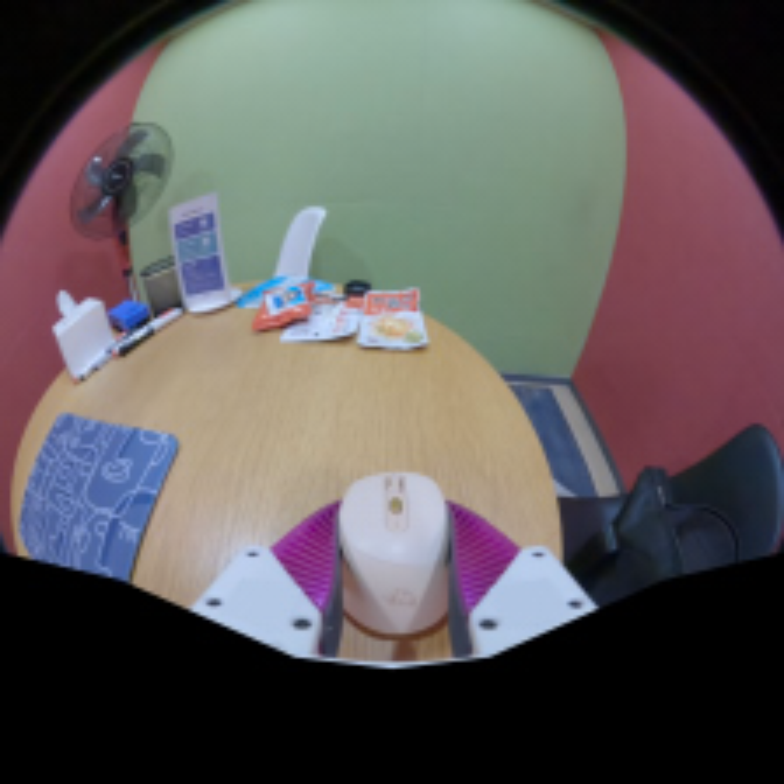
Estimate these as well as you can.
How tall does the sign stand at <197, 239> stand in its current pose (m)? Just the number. 0.183
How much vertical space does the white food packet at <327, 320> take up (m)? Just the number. 0.016
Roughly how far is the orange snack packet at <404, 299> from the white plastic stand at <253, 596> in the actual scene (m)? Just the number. 0.426
